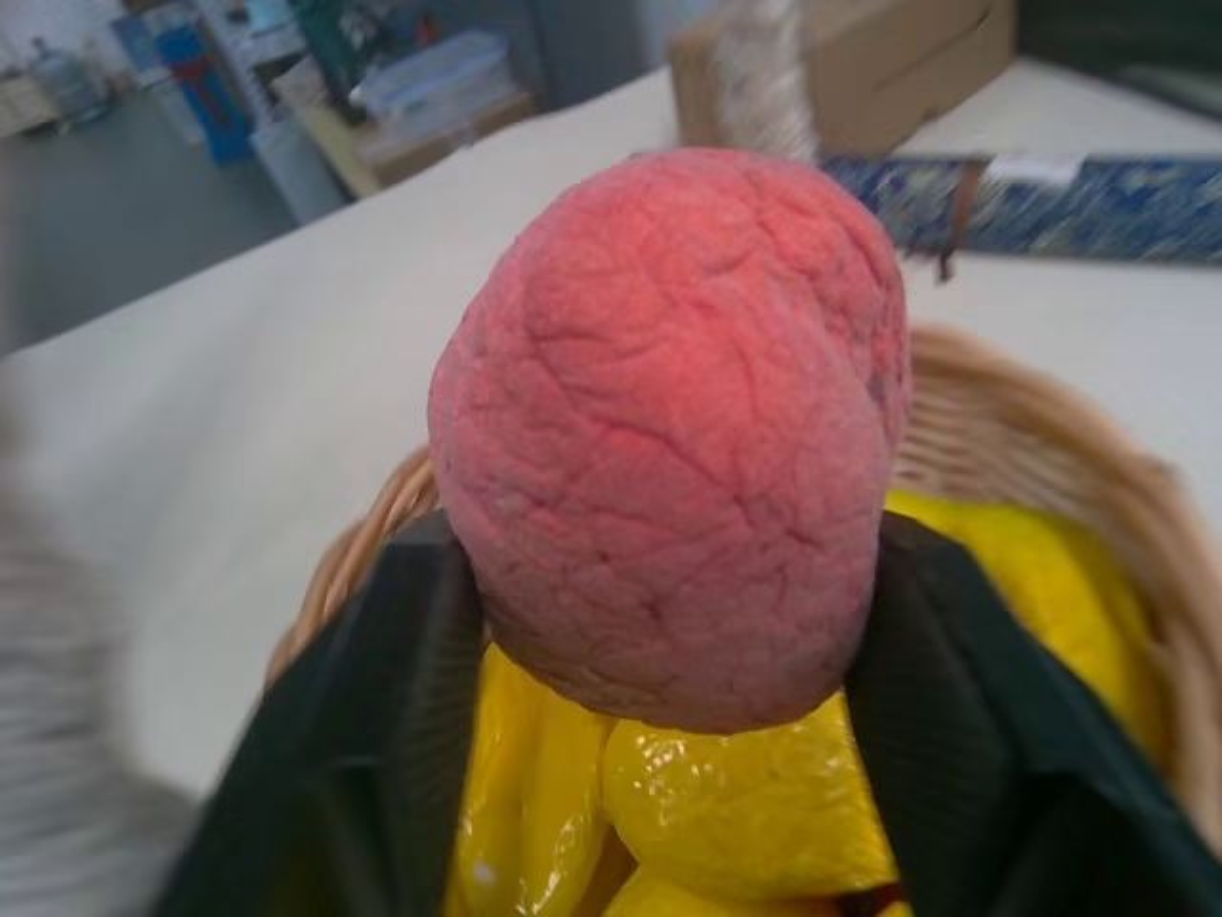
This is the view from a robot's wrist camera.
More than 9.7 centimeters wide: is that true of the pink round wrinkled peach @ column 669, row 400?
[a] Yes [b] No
b
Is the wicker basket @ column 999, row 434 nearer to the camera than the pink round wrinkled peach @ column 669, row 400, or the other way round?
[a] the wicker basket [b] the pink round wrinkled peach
b
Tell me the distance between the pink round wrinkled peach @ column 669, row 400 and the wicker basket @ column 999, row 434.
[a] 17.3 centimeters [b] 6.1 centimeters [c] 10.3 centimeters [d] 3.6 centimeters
a
